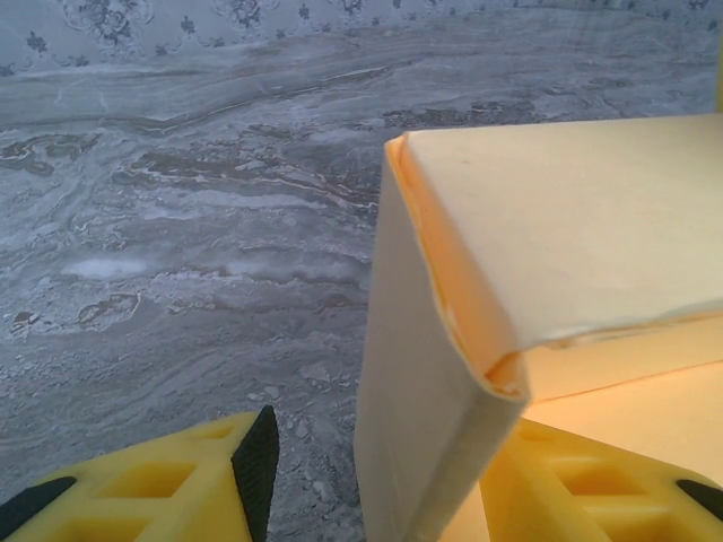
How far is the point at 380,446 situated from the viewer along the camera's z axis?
9.5 centimetres

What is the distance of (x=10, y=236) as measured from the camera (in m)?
0.20

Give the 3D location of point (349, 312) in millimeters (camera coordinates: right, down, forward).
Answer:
(-7, 16, 174)

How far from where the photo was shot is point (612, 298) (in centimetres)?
4.8

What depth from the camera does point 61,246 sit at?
19.3 cm

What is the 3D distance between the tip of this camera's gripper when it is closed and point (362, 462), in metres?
0.03

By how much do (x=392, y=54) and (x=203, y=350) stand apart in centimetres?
34.2

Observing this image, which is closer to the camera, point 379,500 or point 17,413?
point 379,500

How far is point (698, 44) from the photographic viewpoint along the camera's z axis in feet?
1.57

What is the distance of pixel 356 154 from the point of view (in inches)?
10.41

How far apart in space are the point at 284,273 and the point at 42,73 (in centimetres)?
29.7

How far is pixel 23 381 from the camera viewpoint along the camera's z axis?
0.14 m

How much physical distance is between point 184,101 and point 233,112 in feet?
0.13

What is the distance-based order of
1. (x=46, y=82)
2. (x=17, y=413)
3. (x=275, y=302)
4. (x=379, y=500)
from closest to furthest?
(x=379, y=500), (x=17, y=413), (x=275, y=302), (x=46, y=82)

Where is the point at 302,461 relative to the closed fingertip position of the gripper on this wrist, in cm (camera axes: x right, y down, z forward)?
(-2.1, 2.1, 3.8)

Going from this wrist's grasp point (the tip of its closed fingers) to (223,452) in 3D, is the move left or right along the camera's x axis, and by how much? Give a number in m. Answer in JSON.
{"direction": "left", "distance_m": 0.025}

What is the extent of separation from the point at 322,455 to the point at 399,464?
2.35 inches

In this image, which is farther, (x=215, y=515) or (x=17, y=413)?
(x=17, y=413)

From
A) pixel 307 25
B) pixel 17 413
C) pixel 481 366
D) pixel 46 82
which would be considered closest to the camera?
pixel 481 366

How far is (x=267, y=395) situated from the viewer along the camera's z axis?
0.15 meters

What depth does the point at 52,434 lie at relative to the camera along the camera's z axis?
0.434 feet

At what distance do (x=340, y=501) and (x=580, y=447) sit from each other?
2.96 inches

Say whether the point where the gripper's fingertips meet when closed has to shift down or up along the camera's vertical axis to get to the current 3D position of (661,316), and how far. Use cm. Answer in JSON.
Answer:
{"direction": "up", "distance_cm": 3.0}

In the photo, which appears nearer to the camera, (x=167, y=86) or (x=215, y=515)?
(x=215, y=515)

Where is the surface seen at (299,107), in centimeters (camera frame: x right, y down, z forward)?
(-4.7, -11.5, 30.9)

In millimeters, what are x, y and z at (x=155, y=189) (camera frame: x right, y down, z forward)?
(-110, -43, 228)

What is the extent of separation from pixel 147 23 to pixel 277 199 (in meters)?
0.26
